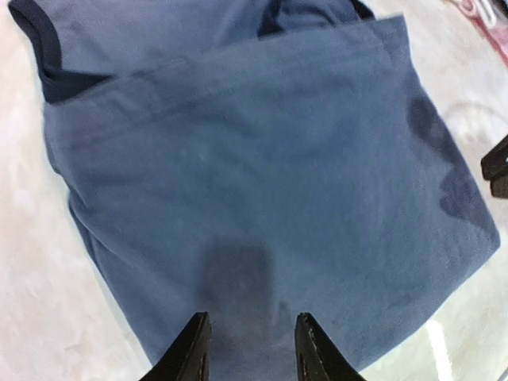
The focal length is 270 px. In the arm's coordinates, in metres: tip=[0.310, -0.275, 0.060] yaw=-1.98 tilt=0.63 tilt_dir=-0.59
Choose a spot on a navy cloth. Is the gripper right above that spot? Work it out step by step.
Navy cloth: at (268, 172)
Spot straight below the gripper: (241, 298)
Offset right in the picture ≈ 0.016 m
Offset up in the picture ≈ 0.071 m
Picture right, in the arm's axes = (cos(yaw), sin(yaw)) = (cos(-1.98), sin(-1.98)) = (-0.398, -0.917)
Picture up, in the arm's axes = (-sin(yaw), cos(yaw)) = (0.917, -0.398)
Move = offset right × picture right + offset up × picture up = 0.016 × (-0.398, -0.917) + 0.071 × (0.917, -0.398) = (0.059, -0.043) m
New position = tip + move = (0.310, -0.275) + (0.059, -0.043) = (0.369, -0.318) m
Length of the move = √(0.059² + (-0.043)²) = 0.073 m
Lined up (within 0.02 m)? 0.073 ≥ 0.02, so no
